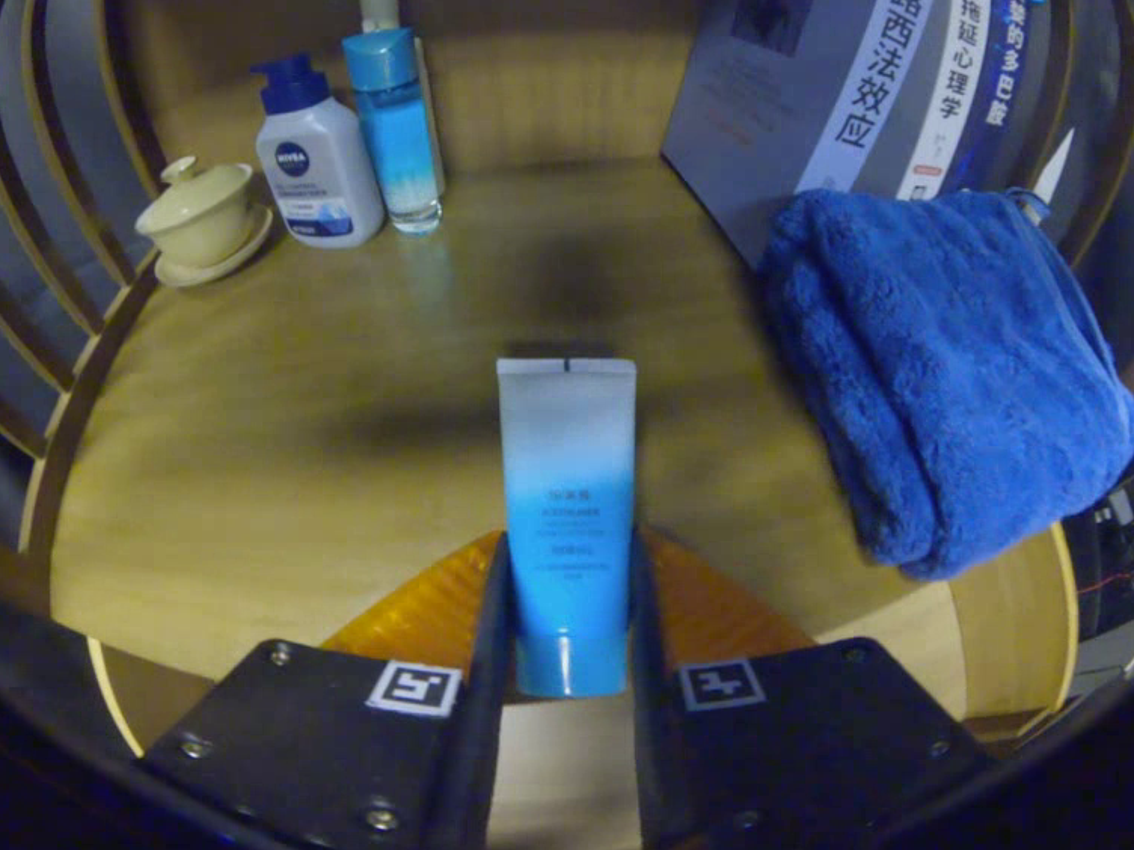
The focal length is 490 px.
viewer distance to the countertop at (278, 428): 186 mm.
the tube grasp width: 35 mm.
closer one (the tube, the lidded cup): The tube.
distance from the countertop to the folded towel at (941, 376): 257 mm.
